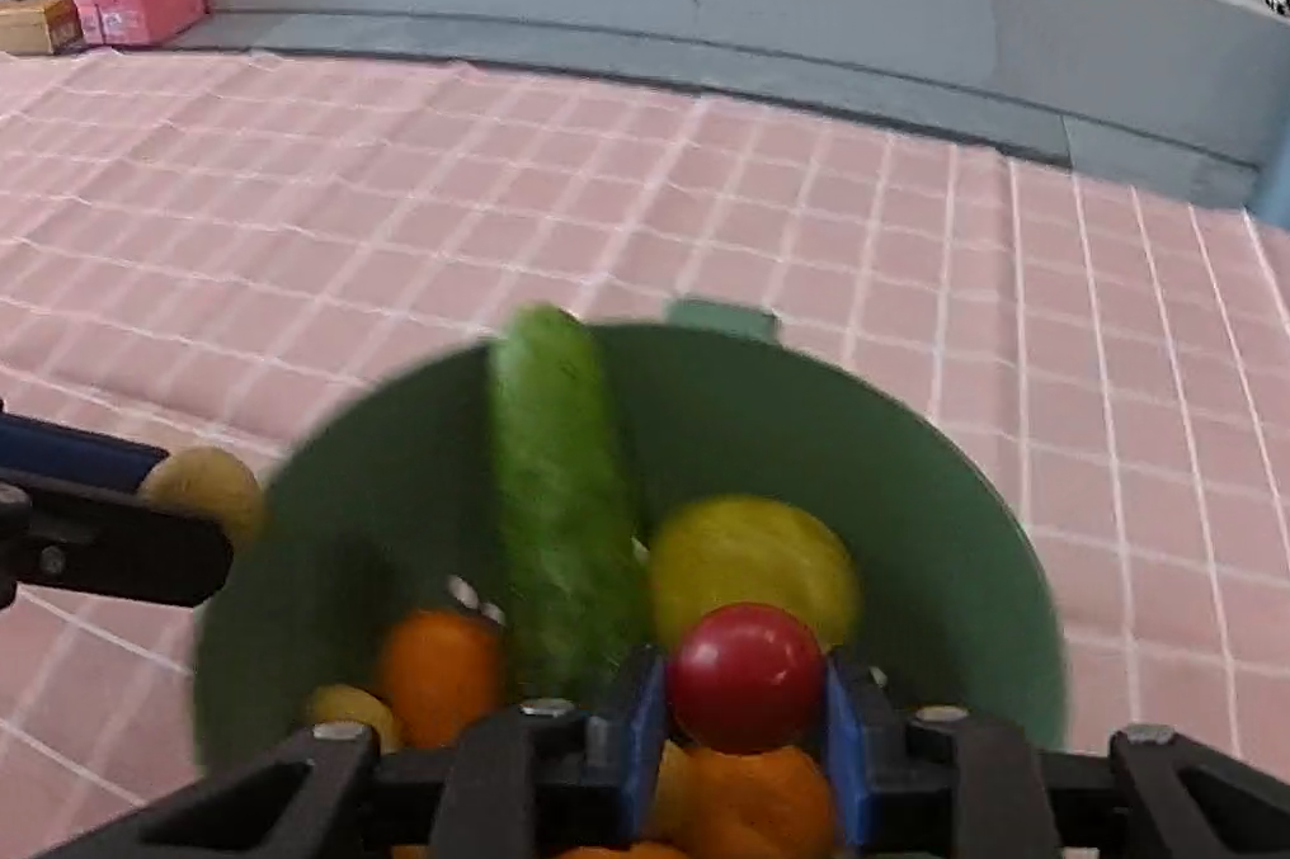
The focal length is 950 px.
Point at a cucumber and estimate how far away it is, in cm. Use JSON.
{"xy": [560, 484], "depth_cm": 21.9}
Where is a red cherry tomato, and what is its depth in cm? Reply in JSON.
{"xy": [744, 678], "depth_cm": 13.9}
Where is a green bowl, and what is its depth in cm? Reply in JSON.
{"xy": [384, 506], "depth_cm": 24.2}
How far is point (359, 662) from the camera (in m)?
0.24
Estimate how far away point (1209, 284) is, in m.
0.46
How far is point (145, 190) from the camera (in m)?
0.45
